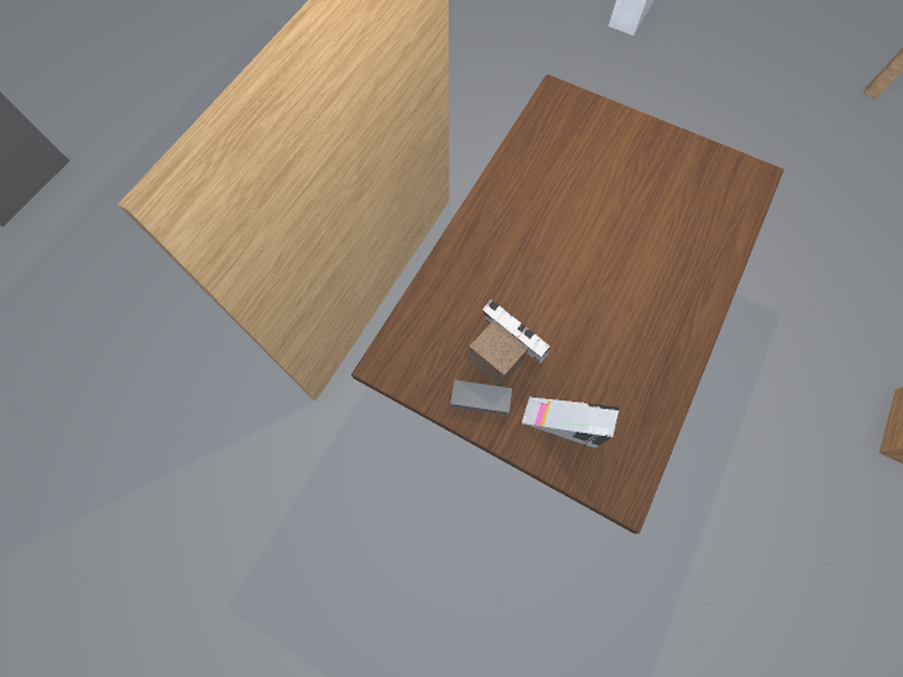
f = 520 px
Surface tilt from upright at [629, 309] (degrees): 90°
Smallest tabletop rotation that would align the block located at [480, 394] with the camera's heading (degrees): 81°
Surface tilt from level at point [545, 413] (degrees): 38°
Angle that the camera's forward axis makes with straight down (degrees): 21°
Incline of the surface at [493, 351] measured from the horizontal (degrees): 1°
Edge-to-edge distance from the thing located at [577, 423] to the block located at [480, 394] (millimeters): 28 mm
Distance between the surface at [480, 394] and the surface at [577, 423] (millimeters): 179 mm
